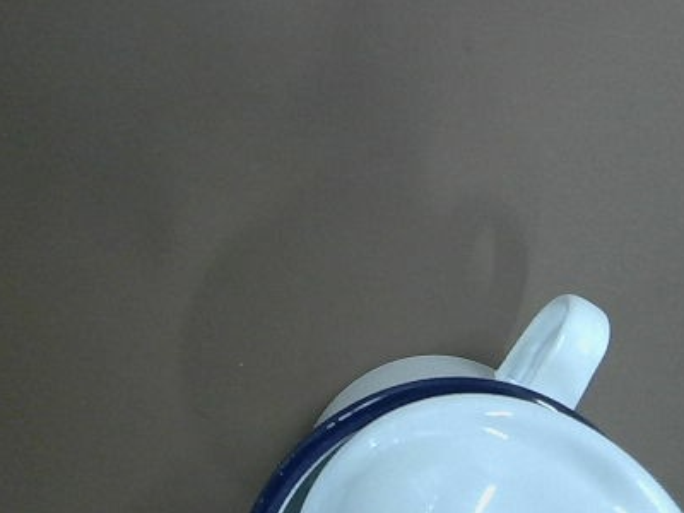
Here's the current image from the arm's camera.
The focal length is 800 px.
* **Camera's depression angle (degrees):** 87
